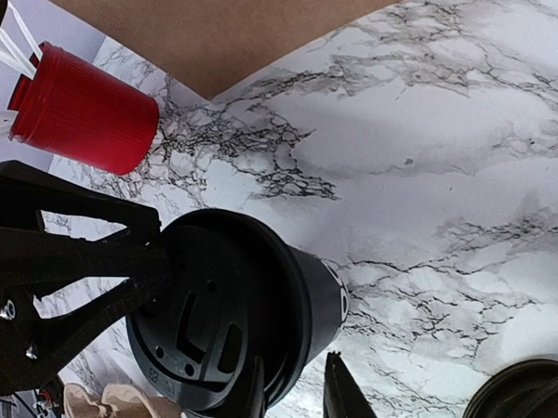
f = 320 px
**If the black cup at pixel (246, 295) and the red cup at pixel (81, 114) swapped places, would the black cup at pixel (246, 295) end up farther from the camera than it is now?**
yes

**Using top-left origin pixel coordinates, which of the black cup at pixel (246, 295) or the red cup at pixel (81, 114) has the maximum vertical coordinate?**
the black cup

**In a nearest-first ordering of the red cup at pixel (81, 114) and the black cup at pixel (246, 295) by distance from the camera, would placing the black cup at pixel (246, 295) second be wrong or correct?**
wrong

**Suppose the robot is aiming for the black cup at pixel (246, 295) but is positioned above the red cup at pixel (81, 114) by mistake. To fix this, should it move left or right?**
right

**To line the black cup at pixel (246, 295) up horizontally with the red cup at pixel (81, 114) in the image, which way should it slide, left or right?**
left

